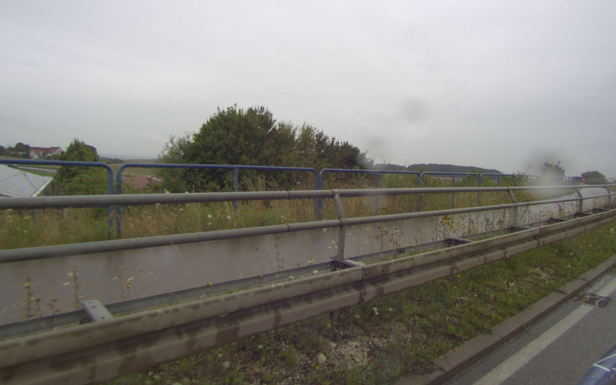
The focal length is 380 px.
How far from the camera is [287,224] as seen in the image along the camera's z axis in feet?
24.4

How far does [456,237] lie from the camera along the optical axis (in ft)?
21.6

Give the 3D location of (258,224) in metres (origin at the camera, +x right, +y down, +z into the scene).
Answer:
(-0.93, 0.58, 7.19)

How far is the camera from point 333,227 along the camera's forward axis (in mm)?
8099

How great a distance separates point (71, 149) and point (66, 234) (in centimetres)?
5581

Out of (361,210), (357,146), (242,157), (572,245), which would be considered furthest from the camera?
(357,146)

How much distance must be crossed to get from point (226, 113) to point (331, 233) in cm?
2844

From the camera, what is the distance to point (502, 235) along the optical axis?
21.9 feet

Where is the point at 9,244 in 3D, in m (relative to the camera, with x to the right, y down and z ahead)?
(-3.97, 0.67, 5.00)

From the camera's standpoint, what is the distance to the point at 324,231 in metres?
7.73

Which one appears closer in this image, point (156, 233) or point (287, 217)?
point (156, 233)

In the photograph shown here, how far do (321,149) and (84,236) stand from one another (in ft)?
102

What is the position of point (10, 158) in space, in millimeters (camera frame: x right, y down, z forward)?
(-3796, -409, 4761)

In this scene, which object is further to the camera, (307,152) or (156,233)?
(307,152)

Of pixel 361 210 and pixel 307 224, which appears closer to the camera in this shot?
pixel 307 224

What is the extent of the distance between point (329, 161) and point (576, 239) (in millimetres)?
30998

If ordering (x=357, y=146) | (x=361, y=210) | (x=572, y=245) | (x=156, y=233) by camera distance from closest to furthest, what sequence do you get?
(x=156, y=233) < (x=572, y=245) < (x=361, y=210) < (x=357, y=146)

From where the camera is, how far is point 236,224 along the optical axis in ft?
21.7

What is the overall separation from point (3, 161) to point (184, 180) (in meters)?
23.5

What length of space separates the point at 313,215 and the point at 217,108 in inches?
1129

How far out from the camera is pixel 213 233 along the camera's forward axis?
6.55m

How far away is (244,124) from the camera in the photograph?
30.3 meters

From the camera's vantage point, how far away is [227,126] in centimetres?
3183
